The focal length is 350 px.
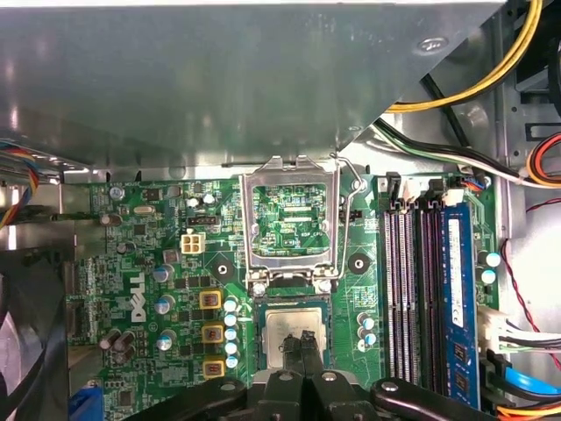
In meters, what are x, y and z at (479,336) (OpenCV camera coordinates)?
(0.106, 0.065, 0.184)

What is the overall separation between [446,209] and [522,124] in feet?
0.258

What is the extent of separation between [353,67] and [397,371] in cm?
17.4

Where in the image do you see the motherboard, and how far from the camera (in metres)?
(141, 231), 0.189 metres

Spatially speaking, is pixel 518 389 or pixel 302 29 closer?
pixel 302 29

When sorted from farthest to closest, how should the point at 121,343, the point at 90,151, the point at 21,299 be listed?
the point at 121,343
the point at 90,151
the point at 21,299

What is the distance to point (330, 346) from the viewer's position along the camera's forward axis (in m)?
0.190

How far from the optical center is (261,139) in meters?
0.141

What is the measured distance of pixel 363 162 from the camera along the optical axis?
8.06 inches

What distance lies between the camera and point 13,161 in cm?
14.1

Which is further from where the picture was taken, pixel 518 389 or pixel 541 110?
pixel 541 110

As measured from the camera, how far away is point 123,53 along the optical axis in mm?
64

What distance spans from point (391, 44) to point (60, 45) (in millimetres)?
60

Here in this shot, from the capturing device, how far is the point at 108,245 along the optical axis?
0.618 ft

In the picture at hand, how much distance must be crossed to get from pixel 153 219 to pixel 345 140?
0.111m

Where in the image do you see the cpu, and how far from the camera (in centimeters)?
(280, 329), 18.6 centimeters

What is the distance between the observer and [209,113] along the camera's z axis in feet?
0.340

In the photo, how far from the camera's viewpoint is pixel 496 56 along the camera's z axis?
20.7cm

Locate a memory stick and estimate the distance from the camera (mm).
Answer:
(458, 299), 173 mm

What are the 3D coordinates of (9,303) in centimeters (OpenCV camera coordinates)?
(-9.5, 3.1, 12.0)
